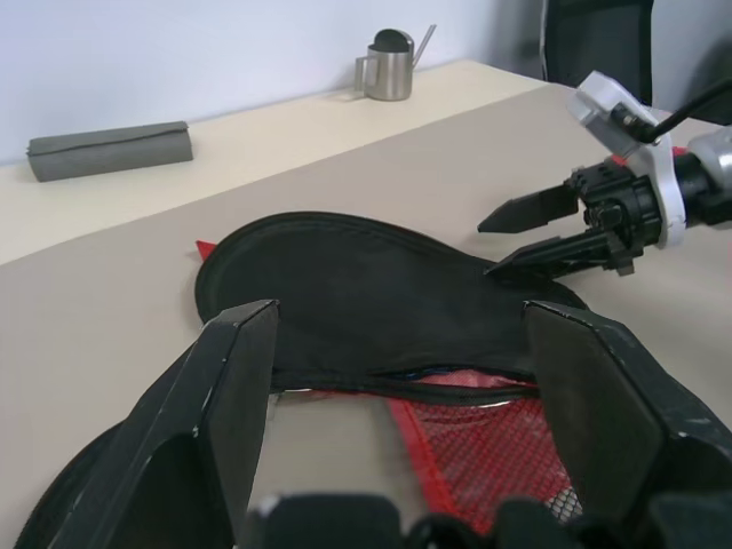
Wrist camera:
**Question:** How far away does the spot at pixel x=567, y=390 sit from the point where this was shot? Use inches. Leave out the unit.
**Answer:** 3.3

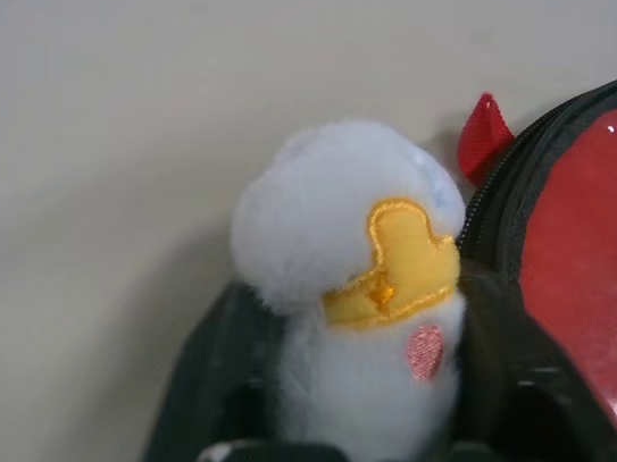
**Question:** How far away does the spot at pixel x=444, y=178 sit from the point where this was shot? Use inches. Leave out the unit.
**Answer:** 3.4

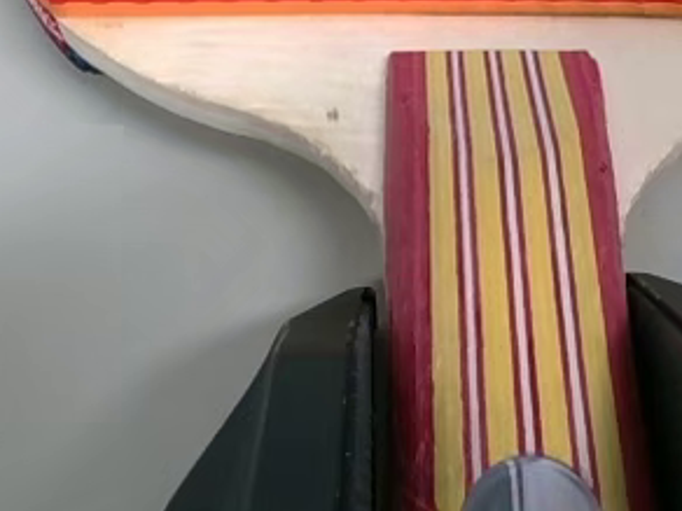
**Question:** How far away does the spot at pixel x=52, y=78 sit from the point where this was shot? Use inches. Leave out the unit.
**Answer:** 5.1

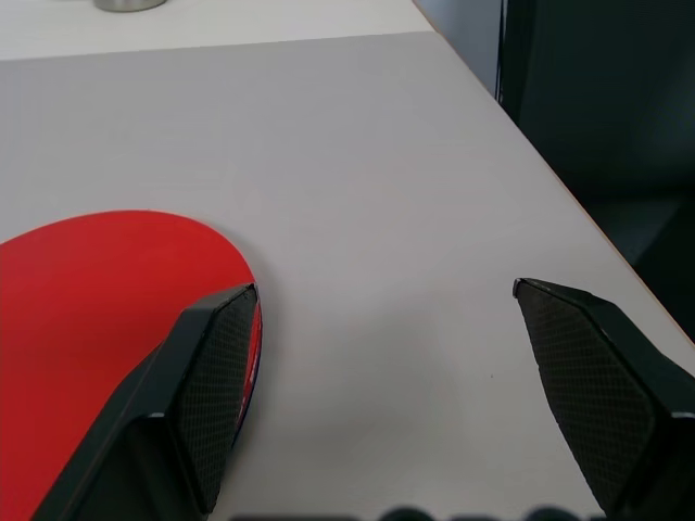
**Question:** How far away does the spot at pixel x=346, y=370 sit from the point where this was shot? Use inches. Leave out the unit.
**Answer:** 6.8

